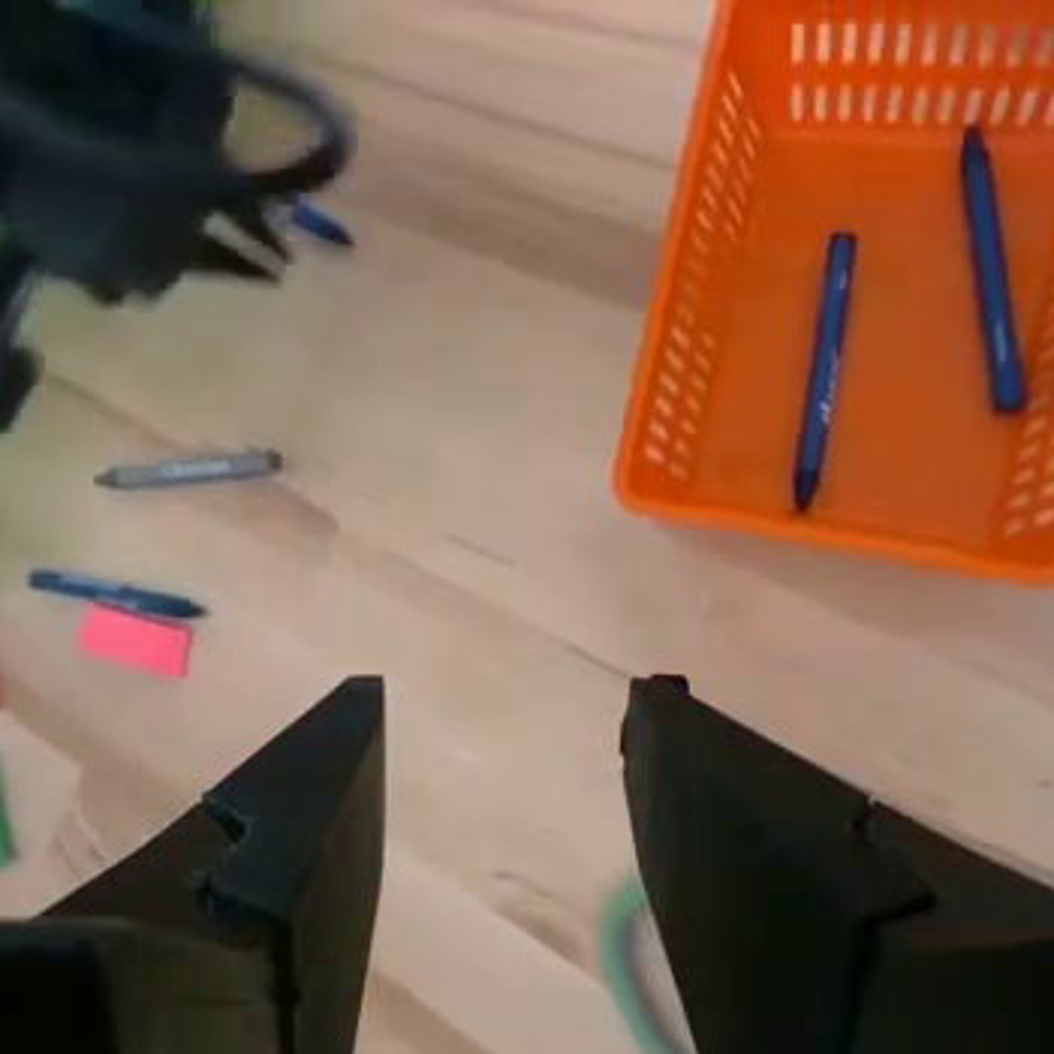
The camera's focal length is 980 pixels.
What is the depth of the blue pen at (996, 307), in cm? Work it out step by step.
Physical size ≈ 8.8 cm
Edge pixels: (970, 128), (1011, 411)
Apparent size = sqrt((1011 - 970)^2 + (411 - 128)^2) = 286 px
Depth = focal length * physical size / apparent size = 980 * 8.8 / 286 = 30.2 cm
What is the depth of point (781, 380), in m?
0.31
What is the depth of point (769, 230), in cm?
31.6
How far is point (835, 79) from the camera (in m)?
0.29
